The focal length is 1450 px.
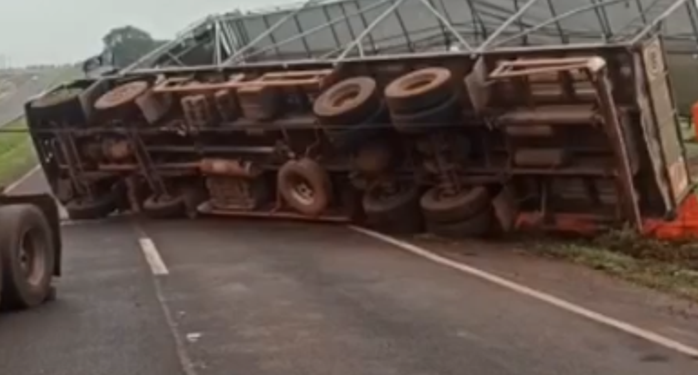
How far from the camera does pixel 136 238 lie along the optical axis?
20744 millimetres

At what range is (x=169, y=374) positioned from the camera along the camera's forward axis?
31.7 ft

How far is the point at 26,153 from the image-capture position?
66.9 m

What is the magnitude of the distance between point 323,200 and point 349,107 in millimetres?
1967

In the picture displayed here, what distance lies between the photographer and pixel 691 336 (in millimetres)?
10963

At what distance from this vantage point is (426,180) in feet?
64.5

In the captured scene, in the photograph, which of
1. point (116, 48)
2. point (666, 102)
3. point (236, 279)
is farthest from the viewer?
point (116, 48)

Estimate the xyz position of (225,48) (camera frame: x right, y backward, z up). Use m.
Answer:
(-2.10, -24.62, 2.38)

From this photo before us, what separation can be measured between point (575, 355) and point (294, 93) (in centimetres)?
1146

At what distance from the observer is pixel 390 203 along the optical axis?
19909mm

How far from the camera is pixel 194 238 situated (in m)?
20.2

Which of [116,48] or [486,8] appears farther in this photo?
[116,48]

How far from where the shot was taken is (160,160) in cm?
2357

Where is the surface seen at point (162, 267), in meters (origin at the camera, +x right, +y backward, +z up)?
(-2.13, -16.53, -0.91)

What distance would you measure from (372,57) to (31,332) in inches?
370

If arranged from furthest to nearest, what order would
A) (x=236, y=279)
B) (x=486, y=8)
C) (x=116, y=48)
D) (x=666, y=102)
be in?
(x=116, y=48) > (x=486, y=8) > (x=666, y=102) > (x=236, y=279)

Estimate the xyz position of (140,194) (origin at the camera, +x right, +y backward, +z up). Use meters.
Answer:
(-3.50, -24.29, -0.12)

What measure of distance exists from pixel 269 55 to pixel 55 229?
9607mm

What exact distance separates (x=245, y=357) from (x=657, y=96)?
28.5 feet

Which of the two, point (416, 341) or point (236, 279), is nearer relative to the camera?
point (416, 341)

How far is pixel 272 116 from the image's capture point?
21064 mm

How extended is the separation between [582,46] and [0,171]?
36.5 m
